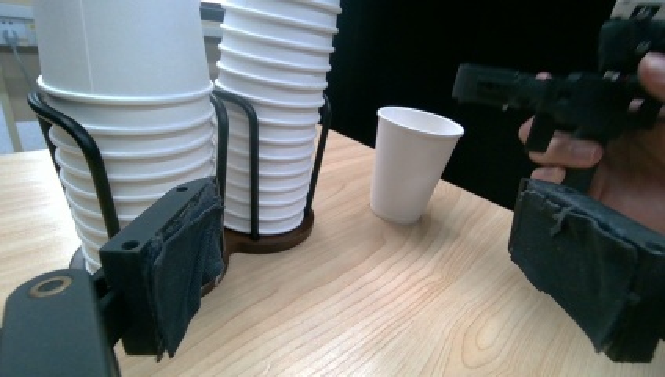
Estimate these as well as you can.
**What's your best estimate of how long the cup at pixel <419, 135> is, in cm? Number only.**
12

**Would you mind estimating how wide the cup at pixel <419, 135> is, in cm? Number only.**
7

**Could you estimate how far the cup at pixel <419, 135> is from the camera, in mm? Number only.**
315

